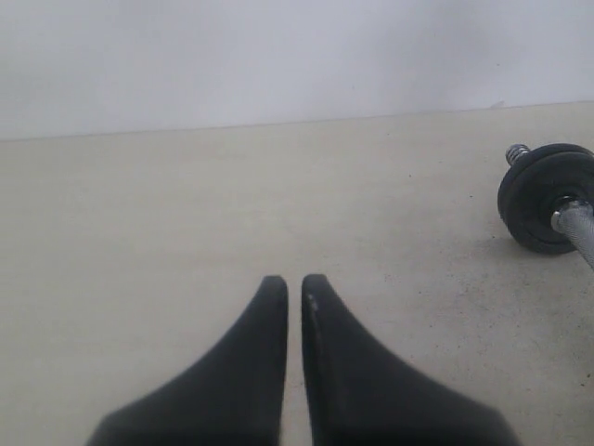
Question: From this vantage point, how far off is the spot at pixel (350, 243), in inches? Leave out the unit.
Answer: 16.8

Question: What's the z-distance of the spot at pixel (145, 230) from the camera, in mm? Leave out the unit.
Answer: 462

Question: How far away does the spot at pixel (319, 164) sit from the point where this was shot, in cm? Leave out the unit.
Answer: 55.8

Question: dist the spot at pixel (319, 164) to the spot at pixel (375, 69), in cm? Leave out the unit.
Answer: 17.7

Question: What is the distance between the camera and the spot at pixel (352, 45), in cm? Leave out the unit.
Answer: 61.6

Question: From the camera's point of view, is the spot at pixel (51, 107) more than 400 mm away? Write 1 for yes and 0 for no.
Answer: 1

